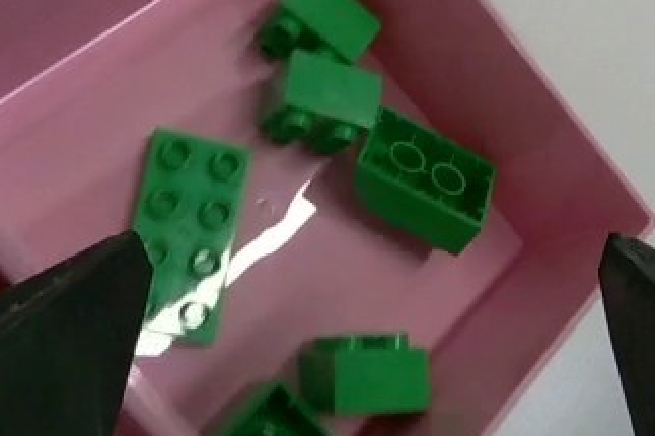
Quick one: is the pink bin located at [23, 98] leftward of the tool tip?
Yes

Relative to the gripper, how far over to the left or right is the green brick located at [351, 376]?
0.010 meters left, more or less.

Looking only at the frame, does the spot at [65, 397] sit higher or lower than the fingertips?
In the frame, the spot at [65, 397] appears lower than the fingertips.

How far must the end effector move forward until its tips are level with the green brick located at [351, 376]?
Close to 0.021 meters.

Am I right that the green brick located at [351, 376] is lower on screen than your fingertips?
Yes.

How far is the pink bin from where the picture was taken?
Roughly 0.243 meters from the viewpoint.

